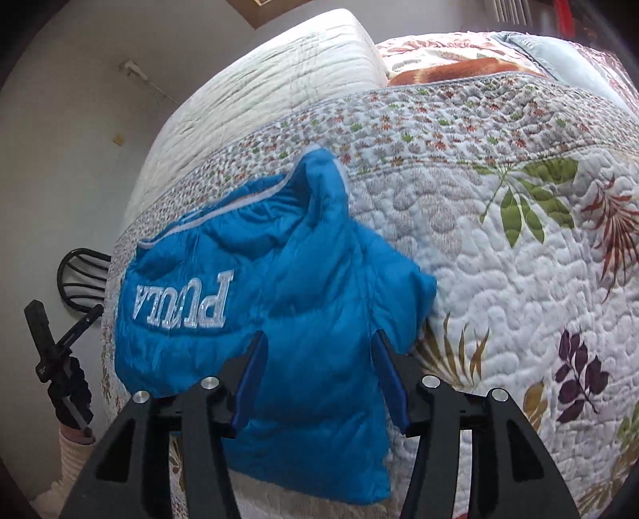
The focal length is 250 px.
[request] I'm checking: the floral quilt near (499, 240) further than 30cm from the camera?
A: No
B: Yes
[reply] A
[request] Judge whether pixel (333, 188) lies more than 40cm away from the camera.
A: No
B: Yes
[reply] A
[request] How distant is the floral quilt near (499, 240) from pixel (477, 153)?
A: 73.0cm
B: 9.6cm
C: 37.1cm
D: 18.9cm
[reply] B
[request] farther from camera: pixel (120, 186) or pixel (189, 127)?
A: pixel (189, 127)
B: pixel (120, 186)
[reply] B
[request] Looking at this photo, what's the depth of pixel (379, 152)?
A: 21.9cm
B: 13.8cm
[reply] A
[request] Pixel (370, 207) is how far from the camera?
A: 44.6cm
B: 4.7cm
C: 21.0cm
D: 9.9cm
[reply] C
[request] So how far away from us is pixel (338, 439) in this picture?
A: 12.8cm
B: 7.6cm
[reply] A
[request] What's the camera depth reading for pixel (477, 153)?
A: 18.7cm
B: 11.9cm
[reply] A
